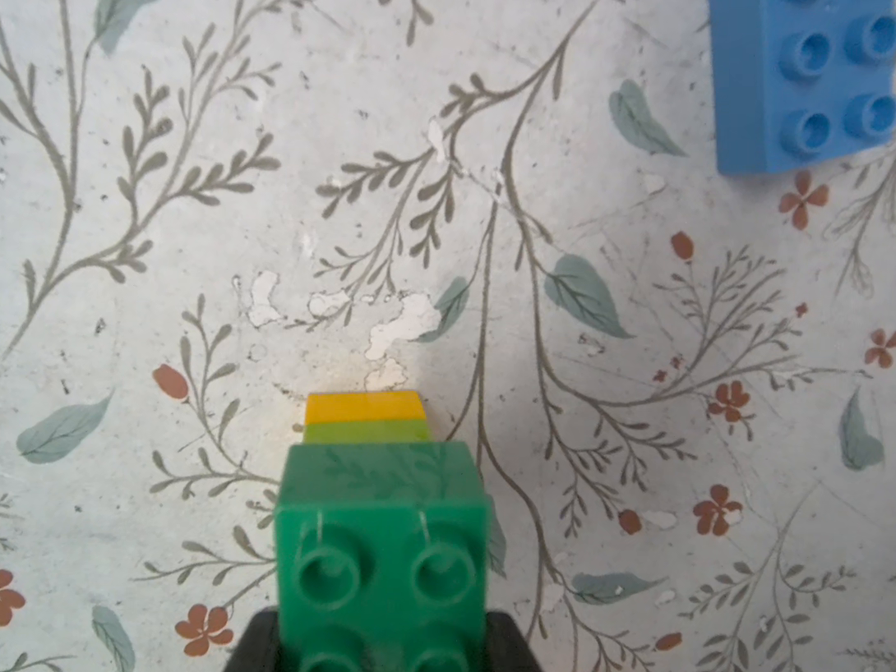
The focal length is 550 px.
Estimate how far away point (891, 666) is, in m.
0.204
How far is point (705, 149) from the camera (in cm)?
15.2
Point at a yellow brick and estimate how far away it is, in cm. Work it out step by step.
Location: (330, 410)
Edge pixels: (307, 409), (422, 404)
Size in pixels = sqrt((422 - 307)^2 + (409 - 404)^2) = 115 px
Physical size ≈ 3.2 cm
Depth = focal length * physical size / size in pixels = 550 * 3.2 / 115 = 15.3 cm
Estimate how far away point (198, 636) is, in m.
0.177
